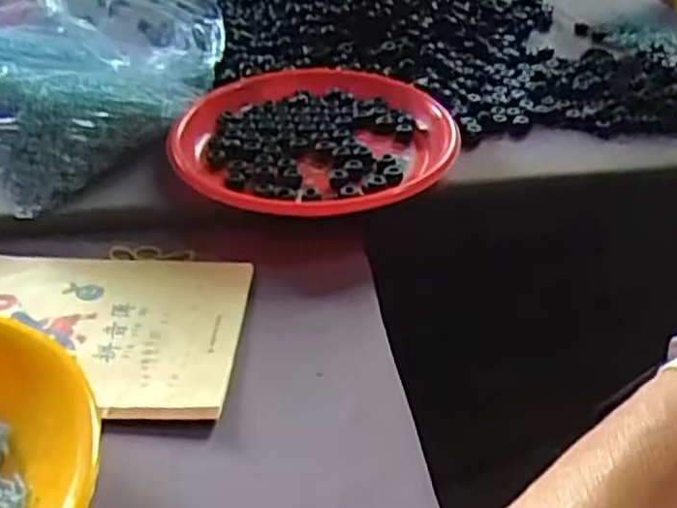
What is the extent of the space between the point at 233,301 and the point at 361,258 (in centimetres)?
10.5

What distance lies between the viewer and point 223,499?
1.256 feet

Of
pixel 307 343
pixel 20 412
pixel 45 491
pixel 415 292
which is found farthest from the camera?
pixel 415 292

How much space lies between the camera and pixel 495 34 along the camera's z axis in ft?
2.764

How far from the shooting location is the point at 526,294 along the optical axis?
2.245 feet

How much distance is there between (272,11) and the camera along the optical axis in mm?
832

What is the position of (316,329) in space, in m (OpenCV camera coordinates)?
(-0.014, 0.048, 0.485)

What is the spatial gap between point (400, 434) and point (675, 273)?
41.1cm

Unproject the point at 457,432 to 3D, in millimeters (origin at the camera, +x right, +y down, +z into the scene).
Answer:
(121, 181, 762)

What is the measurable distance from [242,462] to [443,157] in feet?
0.992

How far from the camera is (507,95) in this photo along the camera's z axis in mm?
718

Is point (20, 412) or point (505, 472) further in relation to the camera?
point (505, 472)

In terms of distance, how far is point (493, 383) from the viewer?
29.17 inches

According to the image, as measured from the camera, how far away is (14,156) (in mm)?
573

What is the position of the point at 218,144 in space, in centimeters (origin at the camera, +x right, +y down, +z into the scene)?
(-10.1, -9.1, 63.1)

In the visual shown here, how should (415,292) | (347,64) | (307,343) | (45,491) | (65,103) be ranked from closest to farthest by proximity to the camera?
(45,491), (307,343), (65,103), (415,292), (347,64)

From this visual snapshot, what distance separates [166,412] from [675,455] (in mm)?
266

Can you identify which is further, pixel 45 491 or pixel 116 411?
pixel 116 411

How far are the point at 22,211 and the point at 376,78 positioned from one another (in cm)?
33.1

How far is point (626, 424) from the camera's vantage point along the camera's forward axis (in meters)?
0.311

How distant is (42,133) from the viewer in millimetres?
569

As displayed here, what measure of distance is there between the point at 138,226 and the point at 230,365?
0.582 feet
